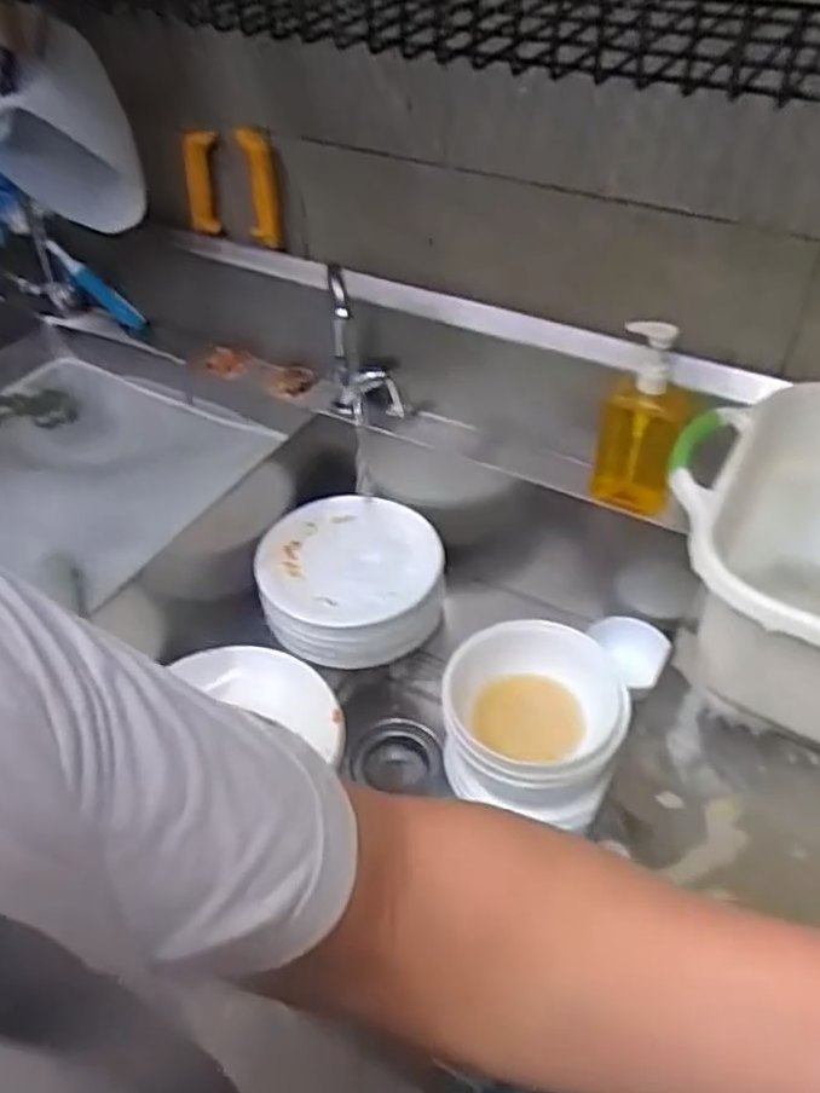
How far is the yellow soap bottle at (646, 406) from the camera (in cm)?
91.8
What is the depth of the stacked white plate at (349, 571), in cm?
109.1
